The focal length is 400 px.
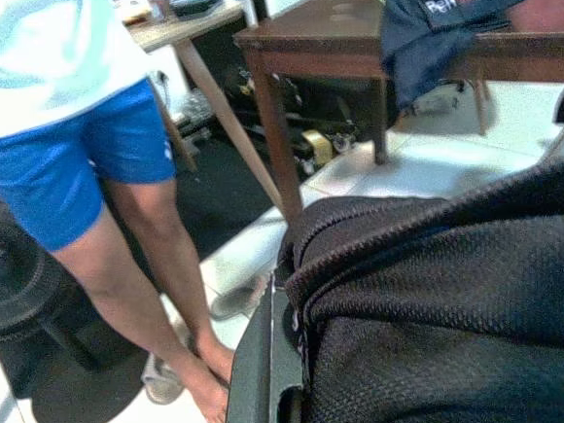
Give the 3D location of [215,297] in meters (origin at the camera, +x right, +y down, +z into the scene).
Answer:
(-0.195, 0.251, 1.171)

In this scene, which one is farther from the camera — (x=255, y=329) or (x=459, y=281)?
(x=255, y=329)

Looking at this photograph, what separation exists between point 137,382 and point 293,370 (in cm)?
106.6

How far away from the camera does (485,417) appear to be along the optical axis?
0.060 metres

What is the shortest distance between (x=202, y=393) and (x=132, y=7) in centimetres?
97.0

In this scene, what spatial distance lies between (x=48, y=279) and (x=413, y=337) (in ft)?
2.986

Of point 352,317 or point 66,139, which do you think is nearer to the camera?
point 352,317

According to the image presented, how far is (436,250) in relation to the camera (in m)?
0.064

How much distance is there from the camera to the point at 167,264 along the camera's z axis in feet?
2.754

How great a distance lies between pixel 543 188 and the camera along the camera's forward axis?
0.058 metres

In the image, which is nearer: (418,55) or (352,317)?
(352,317)

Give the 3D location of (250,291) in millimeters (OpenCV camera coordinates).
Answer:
(-88, 224, 1121)

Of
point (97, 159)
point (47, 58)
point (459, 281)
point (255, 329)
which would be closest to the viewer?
point (459, 281)

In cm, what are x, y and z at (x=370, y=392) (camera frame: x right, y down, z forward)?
(1.4, 2.8, 6.2)

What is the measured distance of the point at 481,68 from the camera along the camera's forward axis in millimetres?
600

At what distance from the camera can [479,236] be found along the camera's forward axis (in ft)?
0.201

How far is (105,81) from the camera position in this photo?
617 mm

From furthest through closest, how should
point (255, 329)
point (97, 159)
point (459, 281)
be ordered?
point (97, 159), point (255, 329), point (459, 281)

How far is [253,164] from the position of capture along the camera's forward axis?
1.238 meters

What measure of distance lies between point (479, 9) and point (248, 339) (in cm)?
65.0

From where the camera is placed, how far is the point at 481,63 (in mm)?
596

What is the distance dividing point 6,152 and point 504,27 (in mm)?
737

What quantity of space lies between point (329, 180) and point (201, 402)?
2.932ft
